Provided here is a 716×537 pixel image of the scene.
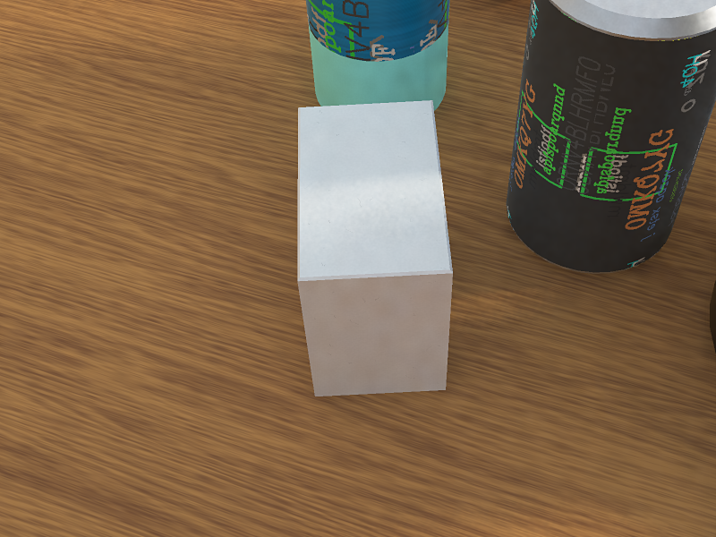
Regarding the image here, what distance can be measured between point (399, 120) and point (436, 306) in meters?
0.068

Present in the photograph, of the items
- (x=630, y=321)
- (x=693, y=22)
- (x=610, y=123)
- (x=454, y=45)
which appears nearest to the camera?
(x=693, y=22)

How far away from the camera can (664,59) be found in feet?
0.952

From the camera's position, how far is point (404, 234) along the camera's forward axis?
304 mm

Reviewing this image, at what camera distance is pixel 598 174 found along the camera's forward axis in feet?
1.090

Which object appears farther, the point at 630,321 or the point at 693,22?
the point at 630,321

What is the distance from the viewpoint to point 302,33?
473 mm

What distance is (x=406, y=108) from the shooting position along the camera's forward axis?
33.7cm

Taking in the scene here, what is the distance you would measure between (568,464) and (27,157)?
10.41 inches

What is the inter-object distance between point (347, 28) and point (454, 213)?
86 millimetres

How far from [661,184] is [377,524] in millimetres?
151

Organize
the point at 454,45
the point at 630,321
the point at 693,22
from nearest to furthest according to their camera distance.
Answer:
the point at 693,22, the point at 630,321, the point at 454,45

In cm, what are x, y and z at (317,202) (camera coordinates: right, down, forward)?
(-1.3, -2.1, 31.3)

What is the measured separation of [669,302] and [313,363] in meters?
0.139

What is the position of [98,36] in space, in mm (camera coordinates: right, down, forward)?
(-127, -113, 478)

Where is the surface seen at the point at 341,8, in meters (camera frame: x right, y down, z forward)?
(-0.006, -0.101, 0.382)

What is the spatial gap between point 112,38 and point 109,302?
16.0cm

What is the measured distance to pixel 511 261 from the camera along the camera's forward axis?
38.5cm

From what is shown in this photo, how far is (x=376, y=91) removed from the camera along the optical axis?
41.2 cm

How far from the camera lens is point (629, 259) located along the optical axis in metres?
0.370

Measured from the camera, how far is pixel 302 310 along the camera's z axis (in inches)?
12.11
